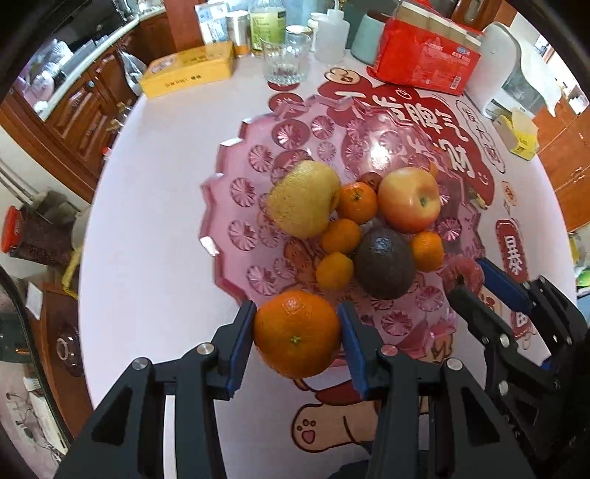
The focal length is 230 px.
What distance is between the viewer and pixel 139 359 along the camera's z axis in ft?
0.218

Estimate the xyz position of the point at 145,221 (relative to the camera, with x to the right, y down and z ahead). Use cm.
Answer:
(-18.6, -3.5, 24.1)

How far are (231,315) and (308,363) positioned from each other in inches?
5.48

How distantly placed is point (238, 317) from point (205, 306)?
5.32 inches

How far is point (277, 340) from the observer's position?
0.322 ft

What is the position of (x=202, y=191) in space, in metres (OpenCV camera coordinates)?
(-0.077, -0.050, 0.177)

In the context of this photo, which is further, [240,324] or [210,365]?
[240,324]

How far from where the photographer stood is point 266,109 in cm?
29.8

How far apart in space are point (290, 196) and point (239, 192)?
54mm

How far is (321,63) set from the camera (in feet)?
1.148

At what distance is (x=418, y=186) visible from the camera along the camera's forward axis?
18.2 centimetres

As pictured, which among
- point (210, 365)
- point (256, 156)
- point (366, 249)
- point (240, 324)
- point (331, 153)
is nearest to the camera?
point (210, 365)

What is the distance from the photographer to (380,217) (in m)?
0.223

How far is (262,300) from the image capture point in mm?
167

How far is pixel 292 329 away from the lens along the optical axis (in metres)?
0.098

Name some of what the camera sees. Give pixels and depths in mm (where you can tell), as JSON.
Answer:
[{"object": "pink glass fruit bowl", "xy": [236, 192]}, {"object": "dark avocado", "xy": [385, 264], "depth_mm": 172}, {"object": "red-yellow apple", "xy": [409, 199], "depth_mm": 185}, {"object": "yellow pear", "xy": [304, 199], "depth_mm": 177}]

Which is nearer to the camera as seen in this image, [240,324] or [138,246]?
[240,324]

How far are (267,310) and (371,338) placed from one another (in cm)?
5.0
